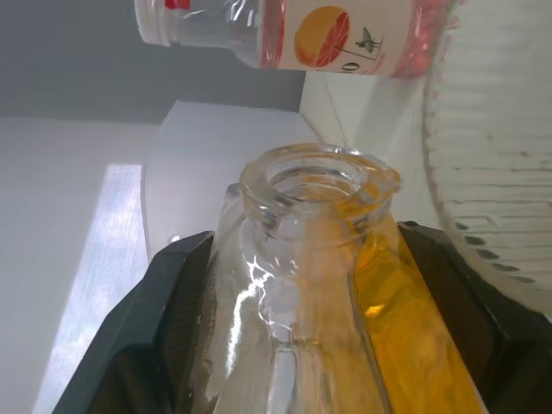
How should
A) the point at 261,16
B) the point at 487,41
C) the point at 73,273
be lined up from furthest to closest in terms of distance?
1. the point at 73,273
2. the point at 261,16
3. the point at 487,41

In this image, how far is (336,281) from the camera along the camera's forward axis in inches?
3.06

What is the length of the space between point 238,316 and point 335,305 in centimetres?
2.1

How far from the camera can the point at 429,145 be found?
68 mm

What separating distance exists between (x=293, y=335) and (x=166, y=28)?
8.84 inches

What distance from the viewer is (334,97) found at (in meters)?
0.462

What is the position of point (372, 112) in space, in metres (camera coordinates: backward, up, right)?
(-0.346, 0.097, 0.096)

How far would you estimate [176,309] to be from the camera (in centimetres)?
6.6

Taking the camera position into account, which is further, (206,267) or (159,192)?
(159,192)

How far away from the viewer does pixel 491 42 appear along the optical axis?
6.7 cm

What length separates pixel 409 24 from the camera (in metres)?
0.213

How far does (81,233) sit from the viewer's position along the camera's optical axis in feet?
1.654

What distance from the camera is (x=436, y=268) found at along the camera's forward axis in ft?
0.252

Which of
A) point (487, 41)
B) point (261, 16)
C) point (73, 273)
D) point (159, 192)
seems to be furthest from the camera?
point (73, 273)

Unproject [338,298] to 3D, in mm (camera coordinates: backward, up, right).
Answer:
(-75, -20, 14)

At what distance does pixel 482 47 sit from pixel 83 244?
0.538 m

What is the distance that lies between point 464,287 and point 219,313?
5.2 centimetres

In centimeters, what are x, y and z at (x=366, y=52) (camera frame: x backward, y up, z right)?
(-22.5, 10.3, 6.0)

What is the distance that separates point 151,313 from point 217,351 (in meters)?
0.018

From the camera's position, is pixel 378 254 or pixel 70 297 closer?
pixel 378 254

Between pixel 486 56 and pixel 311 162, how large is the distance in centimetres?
4.8

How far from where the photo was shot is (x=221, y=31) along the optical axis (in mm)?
224

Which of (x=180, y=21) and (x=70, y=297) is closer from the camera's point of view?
(x=180, y=21)
